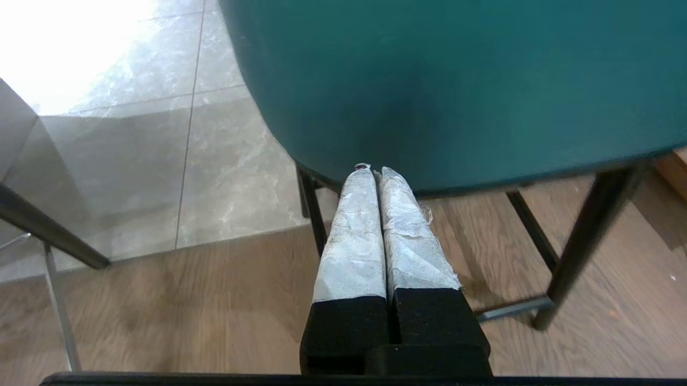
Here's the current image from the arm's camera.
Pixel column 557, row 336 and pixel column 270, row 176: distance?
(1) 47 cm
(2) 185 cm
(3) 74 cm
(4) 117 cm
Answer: 3
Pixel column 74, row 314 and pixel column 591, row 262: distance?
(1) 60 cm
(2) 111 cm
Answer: 2
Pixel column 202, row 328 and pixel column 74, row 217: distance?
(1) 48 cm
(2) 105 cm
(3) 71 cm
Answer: 1
